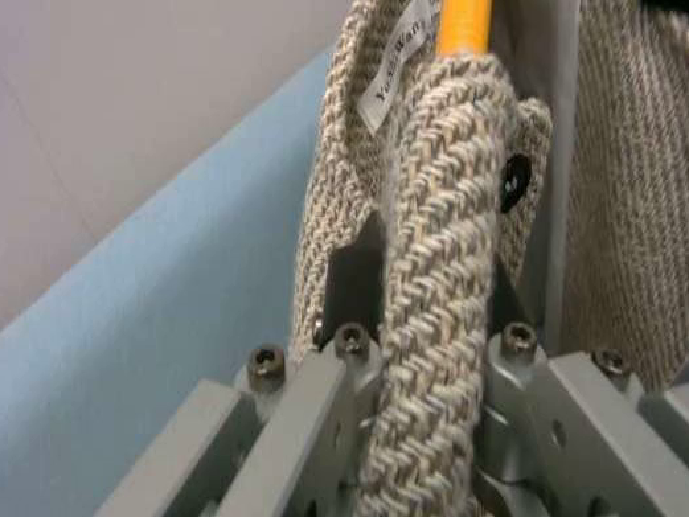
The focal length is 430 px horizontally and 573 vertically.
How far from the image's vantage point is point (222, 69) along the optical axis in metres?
0.62

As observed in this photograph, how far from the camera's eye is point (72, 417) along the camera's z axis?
0.43 meters

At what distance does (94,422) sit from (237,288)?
0.18 metres

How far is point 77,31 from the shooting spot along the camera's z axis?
47.5cm

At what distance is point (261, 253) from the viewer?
56.5 cm

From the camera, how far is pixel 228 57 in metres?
0.62

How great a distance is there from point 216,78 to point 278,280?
9.29 inches

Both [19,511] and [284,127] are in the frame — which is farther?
[284,127]

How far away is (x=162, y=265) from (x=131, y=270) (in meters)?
0.03

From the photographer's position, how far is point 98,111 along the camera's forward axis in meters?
0.51

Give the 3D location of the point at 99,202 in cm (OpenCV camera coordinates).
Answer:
(-29.8, -5.1, 53.3)

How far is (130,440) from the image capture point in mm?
468

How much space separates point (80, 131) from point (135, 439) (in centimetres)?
26.9

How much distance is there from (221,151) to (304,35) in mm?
244

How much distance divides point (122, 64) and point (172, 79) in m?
0.06

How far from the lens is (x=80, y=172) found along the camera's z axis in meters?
0.51

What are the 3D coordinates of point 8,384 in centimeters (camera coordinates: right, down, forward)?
(-30.7, 8.6, 40.5)

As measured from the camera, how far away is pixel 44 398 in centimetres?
41.6

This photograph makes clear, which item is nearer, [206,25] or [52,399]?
[52,399]

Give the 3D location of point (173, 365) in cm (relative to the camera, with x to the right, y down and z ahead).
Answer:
(-19.3, 9.1, 49.6)
